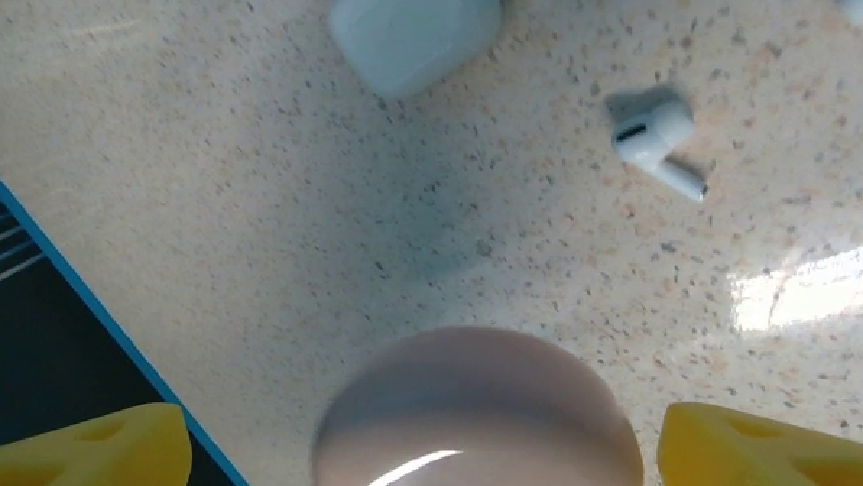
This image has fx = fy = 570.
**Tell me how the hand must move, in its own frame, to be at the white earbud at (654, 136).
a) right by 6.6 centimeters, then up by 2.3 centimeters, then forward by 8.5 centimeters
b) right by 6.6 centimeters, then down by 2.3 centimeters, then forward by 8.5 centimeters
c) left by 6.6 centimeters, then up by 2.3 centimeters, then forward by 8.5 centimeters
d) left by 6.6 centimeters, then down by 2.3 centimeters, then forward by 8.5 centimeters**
a) right by 6.6 centimeters, then up by 2.3 centimeters, then forward by 8.5 centimeters

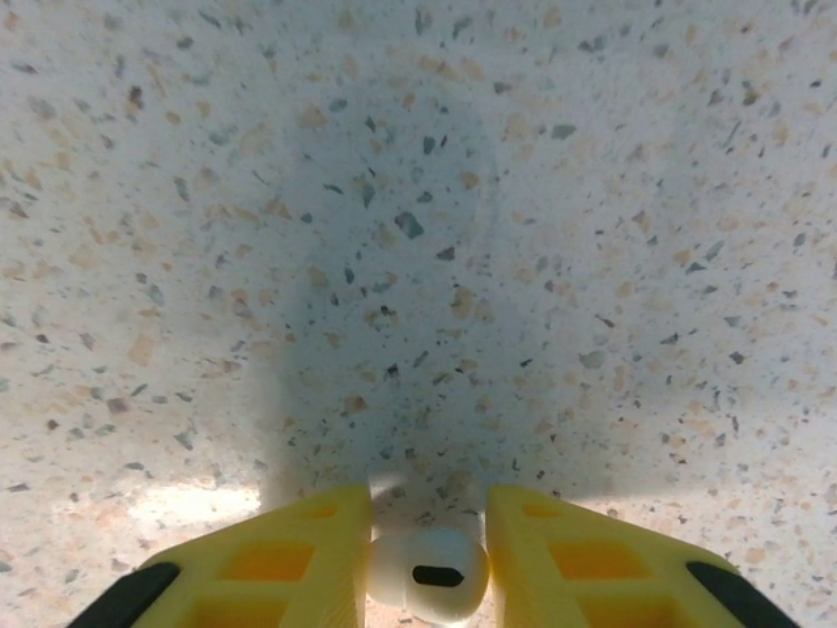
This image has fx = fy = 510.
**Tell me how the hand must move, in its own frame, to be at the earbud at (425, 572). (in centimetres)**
Left by 0.0 centimeters, then down by 0.3 centimeters, then back by 1.0 centimeters

